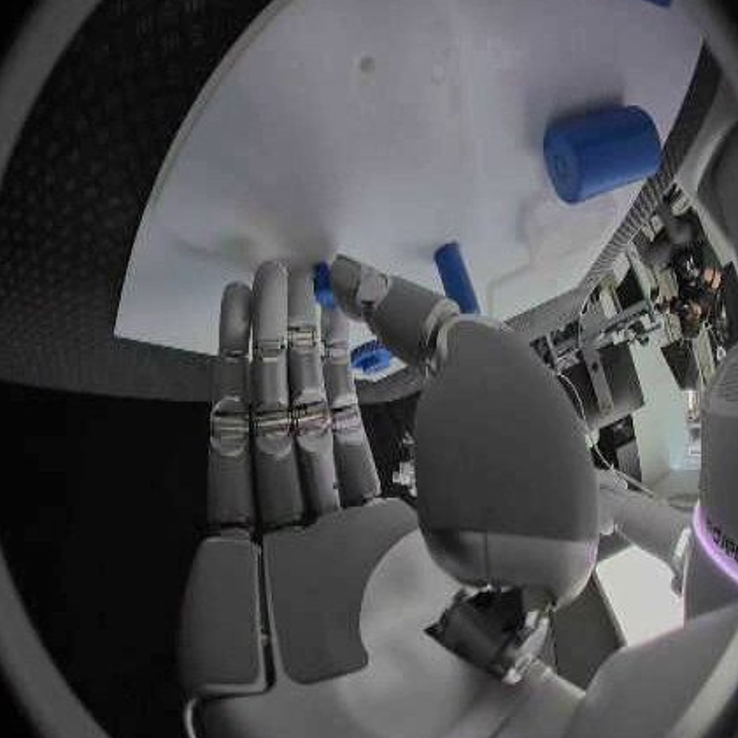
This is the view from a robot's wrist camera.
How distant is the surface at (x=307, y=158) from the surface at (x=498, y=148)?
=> 8.5 cm
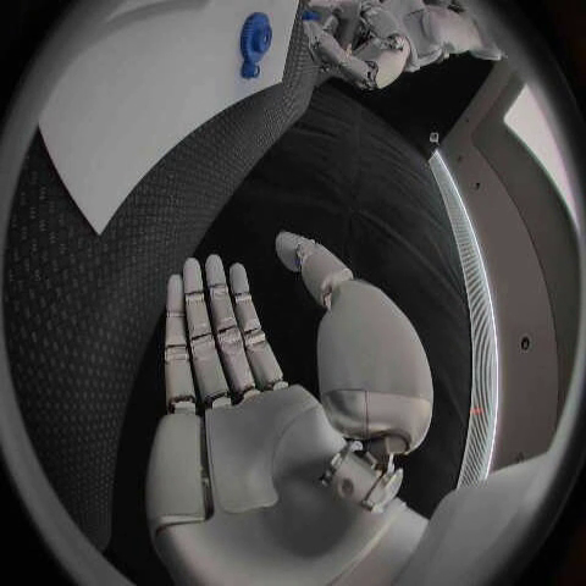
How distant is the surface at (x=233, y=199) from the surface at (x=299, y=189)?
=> 14.6 cm
